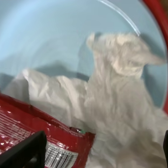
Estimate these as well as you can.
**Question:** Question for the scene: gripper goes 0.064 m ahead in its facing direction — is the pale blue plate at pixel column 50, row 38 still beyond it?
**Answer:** yes

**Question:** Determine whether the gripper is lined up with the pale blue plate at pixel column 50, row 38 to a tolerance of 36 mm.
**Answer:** no

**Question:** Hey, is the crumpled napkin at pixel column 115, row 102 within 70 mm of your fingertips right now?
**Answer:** yes

